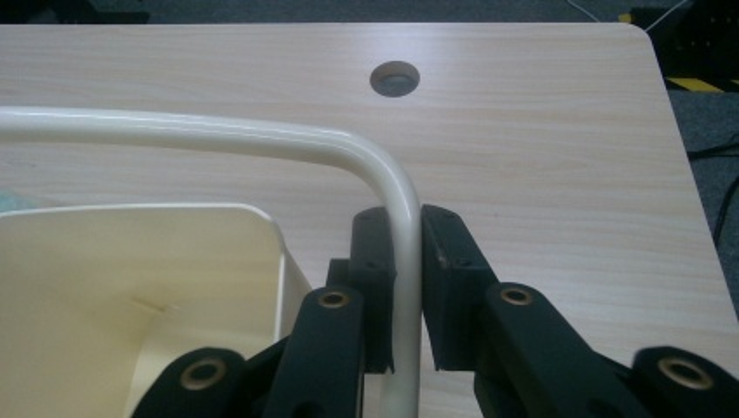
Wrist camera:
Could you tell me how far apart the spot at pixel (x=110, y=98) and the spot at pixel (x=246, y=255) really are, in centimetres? 32.4 cm.
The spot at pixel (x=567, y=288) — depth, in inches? 10.8 in.
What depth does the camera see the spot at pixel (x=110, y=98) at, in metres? 0.407 m.
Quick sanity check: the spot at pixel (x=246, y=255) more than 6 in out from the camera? Yes.
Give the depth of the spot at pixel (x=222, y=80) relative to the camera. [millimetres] 403 mm.
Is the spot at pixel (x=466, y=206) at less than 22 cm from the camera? No.
